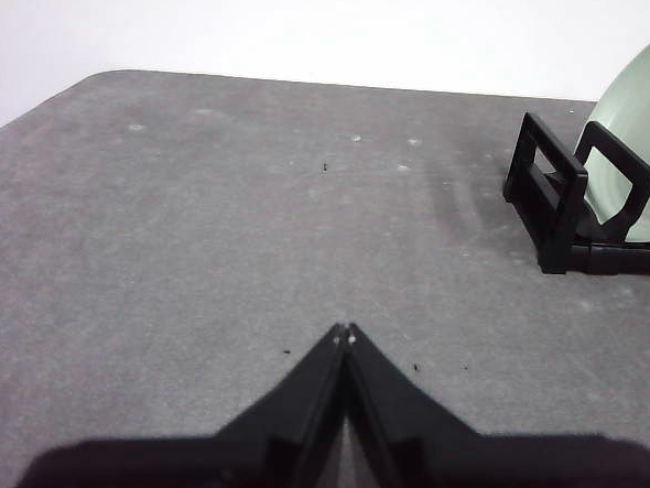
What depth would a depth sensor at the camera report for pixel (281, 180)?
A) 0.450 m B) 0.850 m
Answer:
A)
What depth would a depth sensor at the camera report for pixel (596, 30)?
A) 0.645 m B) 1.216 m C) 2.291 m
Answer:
A)
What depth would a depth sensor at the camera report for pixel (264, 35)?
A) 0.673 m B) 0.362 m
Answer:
A)
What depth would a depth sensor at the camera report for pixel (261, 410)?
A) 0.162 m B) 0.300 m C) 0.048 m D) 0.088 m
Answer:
D)
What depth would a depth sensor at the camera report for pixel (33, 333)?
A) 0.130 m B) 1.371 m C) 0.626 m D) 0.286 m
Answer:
D)
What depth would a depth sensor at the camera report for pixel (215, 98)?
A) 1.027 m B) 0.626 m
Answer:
B)
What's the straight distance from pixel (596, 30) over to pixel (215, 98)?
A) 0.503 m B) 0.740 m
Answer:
A)
